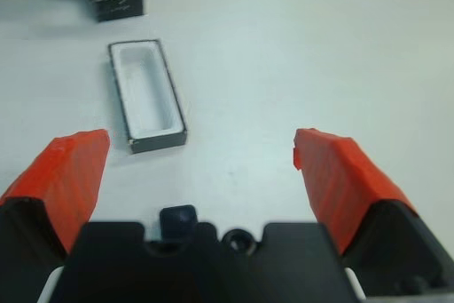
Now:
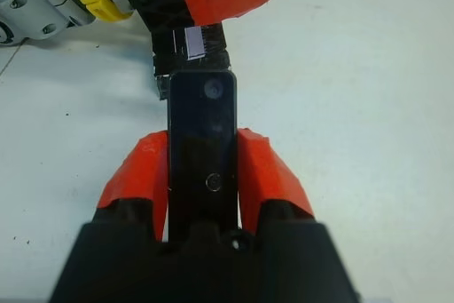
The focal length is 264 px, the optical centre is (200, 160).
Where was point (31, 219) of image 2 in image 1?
[20, 109]
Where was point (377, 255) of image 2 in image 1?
[254, 89]
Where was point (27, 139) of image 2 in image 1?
out of view
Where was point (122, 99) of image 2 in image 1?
[65, 26]
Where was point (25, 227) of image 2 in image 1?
[17, 114]
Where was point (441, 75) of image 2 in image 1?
out of view
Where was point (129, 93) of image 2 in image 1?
[68, 21]
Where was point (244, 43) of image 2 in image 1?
out of view
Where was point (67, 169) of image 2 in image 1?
[37, 74]
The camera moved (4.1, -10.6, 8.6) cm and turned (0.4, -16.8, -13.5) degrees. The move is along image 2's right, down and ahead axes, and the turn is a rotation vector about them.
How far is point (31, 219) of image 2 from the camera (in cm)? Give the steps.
In image 1: (20, 109)
Lens distortion: small
With the camera's turn undone = (20, 109) rotated by (-0.4, 16.8, 13.5) degrees = (130, 90)
Disparity in y = 90 - 219 = -129 px
Pixels from centre = 90 - 160 = -70 px
Depth = (focal length · move down - pixels from centre · move ahead) / disparity = (264 · (-10.6) - (-70) · 8.6) / (-129) = (-2798.4 - (-602)) / (-129) = -2196.4 / (-129) = 17.0 cm
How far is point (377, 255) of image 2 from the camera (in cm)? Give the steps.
In image 1: (254, 89)
Lens distortion: small
With the camera's turn undone = (254, 89) rotated by (-0.4, 16.8, 13.5) degrees = (359, 109)
Disparity in y = 109 - 255 = -146 px
Pixels from centre = 109 - 160 = -51 px
Depth = (focal length · move down - pixels from centre · move ahead) / disparity = (264 · (-10.6) - (-51) · 8.6) / (-146) = (-2798.4 - (-438.6)) / (-146) = -2359.8 / (-146) = 16.2 cm
